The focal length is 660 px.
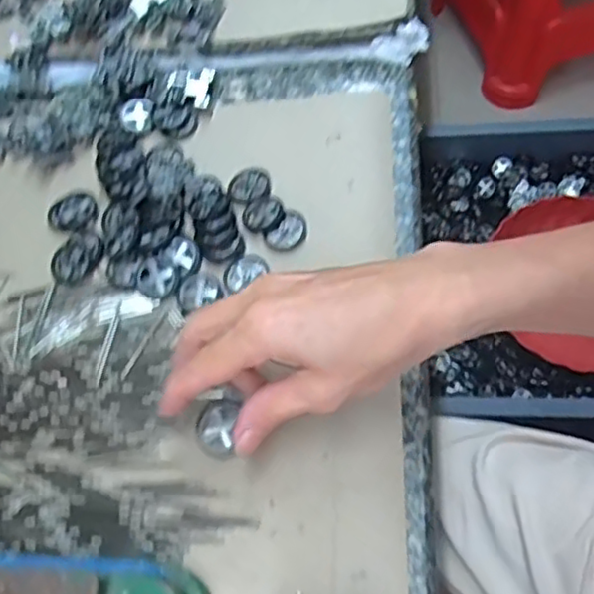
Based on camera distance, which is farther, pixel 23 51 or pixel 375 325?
pixel 23 51

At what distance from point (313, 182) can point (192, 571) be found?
0.240 m

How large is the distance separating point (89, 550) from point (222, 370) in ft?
0.389

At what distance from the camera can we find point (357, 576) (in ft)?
1.018

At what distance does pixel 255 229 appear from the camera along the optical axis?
41.0 centimetres

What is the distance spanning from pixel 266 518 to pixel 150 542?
58mm

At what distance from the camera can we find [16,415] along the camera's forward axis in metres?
0.367

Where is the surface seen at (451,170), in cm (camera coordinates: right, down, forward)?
(21.4, -17.6, 92.1)

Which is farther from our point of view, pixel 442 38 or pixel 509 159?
pixel 442 38

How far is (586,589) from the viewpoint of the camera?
0.457m

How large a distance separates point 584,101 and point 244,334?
1305mm

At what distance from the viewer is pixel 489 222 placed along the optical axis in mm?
891

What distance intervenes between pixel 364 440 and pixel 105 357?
6.09 inches

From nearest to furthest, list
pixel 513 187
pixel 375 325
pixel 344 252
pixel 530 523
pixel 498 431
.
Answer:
pixel 375 325, pixel 344 252, pixel 530 523, pixel 498 431, pixel 513 187

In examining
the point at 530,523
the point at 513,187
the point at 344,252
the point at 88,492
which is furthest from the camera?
the point at 513,187

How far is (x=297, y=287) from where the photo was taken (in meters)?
0.293

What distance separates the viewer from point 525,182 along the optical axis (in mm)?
906

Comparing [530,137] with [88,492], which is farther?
[530,137]

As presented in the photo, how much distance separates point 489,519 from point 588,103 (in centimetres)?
112.0

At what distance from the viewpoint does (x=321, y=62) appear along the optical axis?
0.480m

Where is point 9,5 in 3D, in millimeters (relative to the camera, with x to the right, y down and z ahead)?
(-226, -229, 519)

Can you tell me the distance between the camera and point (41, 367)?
383 millimetres

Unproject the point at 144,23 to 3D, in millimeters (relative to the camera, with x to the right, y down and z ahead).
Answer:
(-112, -201, 486)
